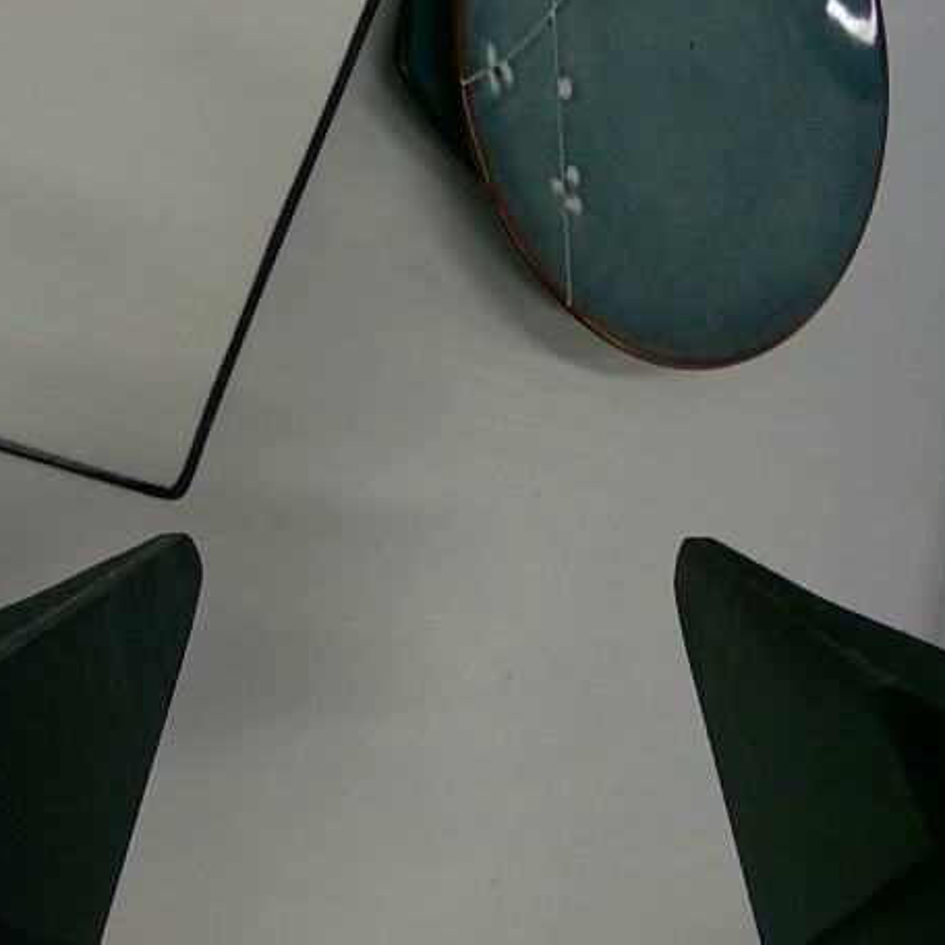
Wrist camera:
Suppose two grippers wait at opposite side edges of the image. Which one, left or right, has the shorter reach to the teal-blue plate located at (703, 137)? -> Right.
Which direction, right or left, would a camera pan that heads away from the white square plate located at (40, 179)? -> Right.
